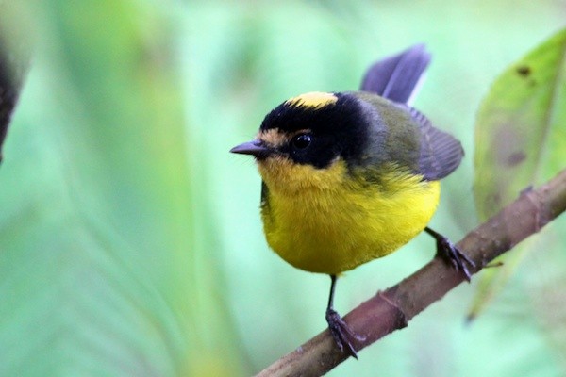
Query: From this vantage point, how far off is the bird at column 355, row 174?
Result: 0.298 m
